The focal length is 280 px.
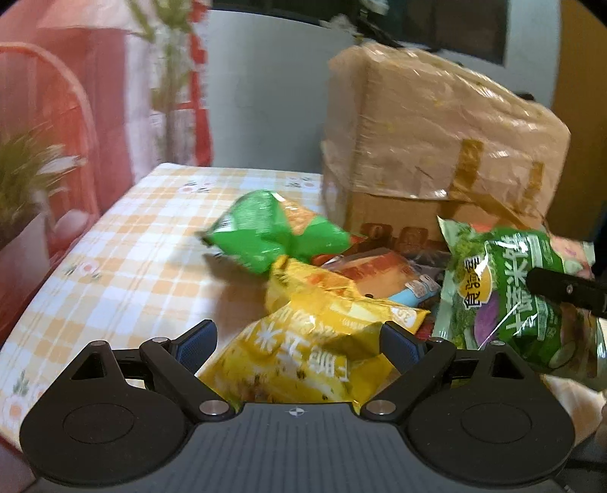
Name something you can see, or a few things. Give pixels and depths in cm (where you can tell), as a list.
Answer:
- green chip bag (266, 231): 21.2 cm
- checked tablecloth (114, 266): 27.7 cm
- yellow bag (304, 360)
- potted plant (23, 171)

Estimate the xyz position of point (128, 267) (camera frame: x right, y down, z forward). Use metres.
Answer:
(-0.190, 0.012, 0.278)

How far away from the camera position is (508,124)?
0.673ft

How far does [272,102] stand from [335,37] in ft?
2.037

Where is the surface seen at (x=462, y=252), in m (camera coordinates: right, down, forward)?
(0.129, -0.003, 0.195)

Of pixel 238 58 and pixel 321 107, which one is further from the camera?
pixel 321 107

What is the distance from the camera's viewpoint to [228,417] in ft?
0.185

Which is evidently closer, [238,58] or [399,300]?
[399,300]

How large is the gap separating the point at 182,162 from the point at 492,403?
797 mm

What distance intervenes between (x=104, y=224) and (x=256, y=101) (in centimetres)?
107.8

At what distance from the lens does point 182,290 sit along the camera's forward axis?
0.260m

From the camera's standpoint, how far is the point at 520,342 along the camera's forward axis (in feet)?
0.459

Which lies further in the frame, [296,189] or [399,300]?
[296,189]

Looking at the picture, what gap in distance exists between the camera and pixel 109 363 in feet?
0.228

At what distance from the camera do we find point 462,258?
193mm

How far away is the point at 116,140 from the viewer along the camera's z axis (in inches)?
16.31

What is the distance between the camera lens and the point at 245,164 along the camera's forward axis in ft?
4.347

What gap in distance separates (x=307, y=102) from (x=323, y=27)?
0.515m
